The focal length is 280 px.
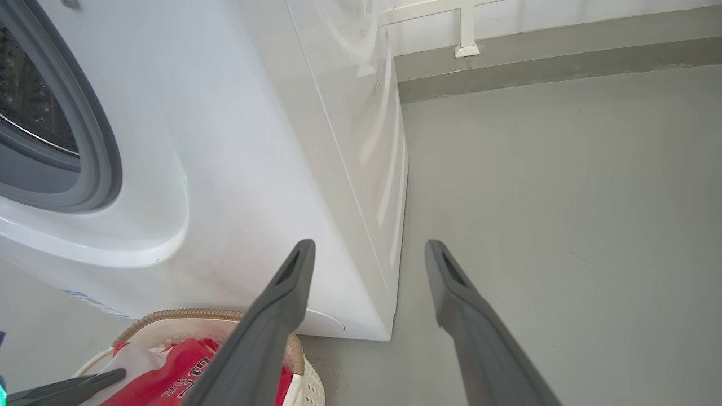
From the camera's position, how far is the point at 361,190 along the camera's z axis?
0.948 feet

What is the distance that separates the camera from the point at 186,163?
0.626 feet

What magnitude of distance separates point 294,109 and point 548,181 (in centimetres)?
61.9

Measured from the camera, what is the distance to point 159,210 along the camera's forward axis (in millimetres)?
279

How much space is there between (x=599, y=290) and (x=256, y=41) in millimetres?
546

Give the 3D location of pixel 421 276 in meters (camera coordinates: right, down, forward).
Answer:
(0.112, 0.089, 0.513)

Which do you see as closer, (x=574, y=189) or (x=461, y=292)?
(x=461, y=292)

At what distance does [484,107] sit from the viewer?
0.852 meters

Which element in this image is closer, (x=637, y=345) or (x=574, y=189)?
(x=637, y=345)

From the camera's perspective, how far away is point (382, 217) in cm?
38.7

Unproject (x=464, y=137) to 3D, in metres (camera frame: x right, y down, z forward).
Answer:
(0.289, -0.253, 0.765)

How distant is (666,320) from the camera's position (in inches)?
14.43

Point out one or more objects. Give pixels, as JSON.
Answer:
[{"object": "drum", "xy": [34, 113]}]

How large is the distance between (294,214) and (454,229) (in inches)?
16.91

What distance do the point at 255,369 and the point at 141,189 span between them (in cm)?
27.8

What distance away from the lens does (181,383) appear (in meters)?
0.349

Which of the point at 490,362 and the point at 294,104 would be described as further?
the point at 294,104

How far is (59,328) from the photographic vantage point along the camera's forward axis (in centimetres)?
66.9
